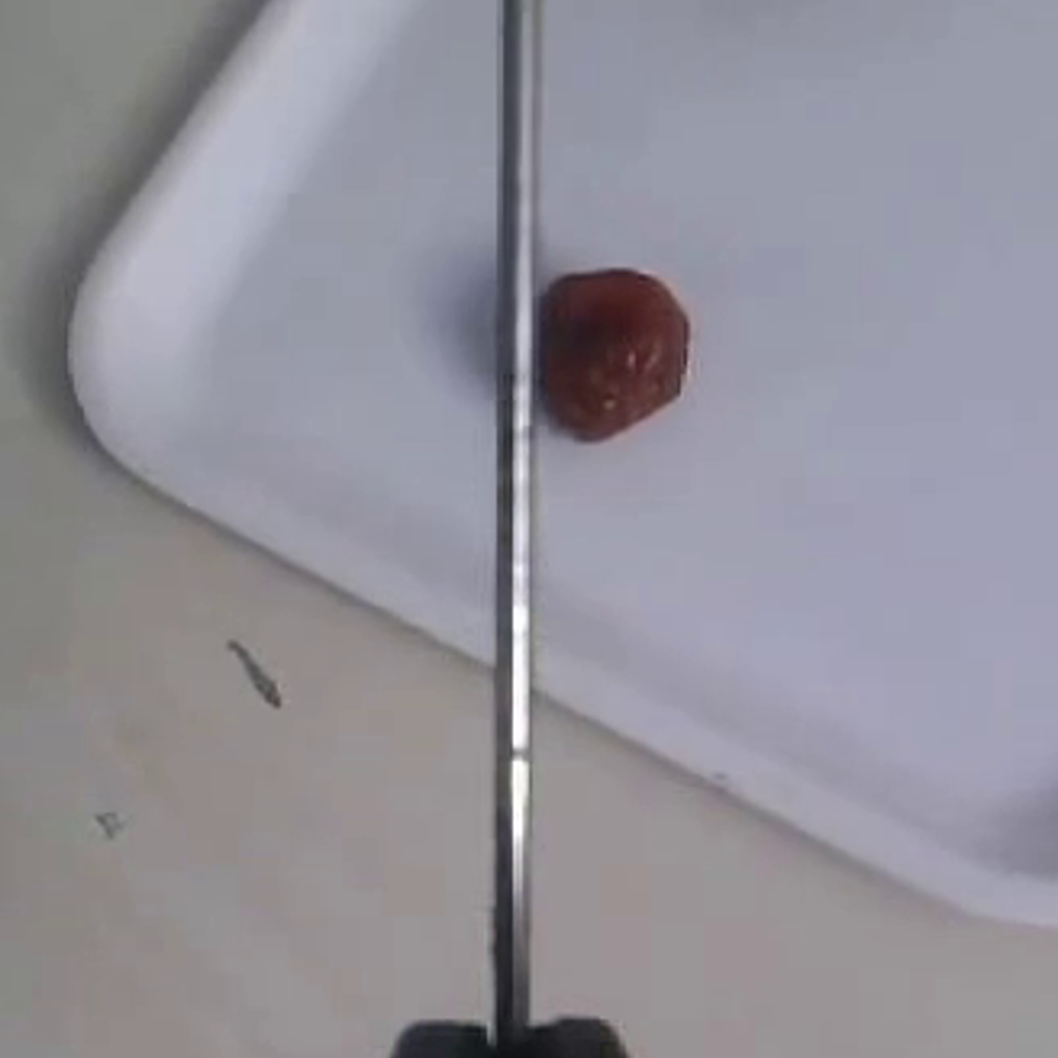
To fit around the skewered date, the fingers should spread 2.2 cm.
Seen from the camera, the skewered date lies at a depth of 23.2 cm.
